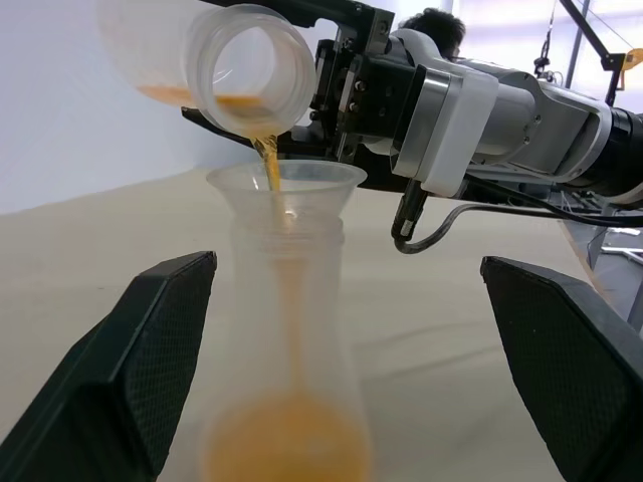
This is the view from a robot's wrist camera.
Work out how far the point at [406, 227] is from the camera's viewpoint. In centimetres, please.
I'd estimate 20.3 cm.
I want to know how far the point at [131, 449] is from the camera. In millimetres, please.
63 mm.
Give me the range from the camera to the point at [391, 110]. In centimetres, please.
Close to 16.6 cm.
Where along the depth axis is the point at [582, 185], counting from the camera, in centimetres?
Looks like 25.3 cm.
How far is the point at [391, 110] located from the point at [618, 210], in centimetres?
23.8 cm or so.
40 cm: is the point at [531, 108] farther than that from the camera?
no
